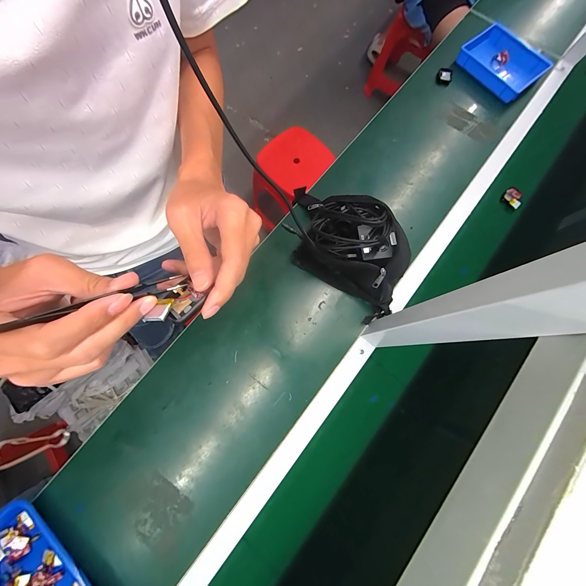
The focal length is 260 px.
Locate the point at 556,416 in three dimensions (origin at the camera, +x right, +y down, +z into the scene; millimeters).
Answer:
(147, 69, 146)

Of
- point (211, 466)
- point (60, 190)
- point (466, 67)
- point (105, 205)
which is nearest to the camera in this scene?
point (60, 190)

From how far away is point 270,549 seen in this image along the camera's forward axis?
46.1cm

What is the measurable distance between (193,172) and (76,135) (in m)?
0.101

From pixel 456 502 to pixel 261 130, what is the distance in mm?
1682

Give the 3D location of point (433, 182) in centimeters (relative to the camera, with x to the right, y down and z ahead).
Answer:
(35.3, -27.8, 65.8)

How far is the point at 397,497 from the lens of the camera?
0.717 metres

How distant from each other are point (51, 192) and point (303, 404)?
1.608ft

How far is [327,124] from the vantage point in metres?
1.583

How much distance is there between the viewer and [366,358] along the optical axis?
0.537m

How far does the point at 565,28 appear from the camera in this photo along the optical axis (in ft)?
2.727

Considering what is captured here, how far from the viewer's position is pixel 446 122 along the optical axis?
684 mm

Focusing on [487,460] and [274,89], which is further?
[274,89]

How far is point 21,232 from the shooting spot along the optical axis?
30.3 cm

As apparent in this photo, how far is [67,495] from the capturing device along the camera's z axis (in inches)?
18.54

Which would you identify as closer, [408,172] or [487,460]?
[487,460]

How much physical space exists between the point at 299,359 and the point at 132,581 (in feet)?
1.550

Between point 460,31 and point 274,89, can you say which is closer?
point 460,31

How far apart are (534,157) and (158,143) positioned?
0.890 m

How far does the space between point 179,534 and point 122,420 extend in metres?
0.231

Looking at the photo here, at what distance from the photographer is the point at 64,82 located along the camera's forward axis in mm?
194

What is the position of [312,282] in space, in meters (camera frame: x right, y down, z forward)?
(0.042, -0.022, 0.574)

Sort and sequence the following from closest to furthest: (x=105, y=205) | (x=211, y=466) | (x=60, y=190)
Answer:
(x=60, y=190), (x=105, y=205), (x=211, y=466)
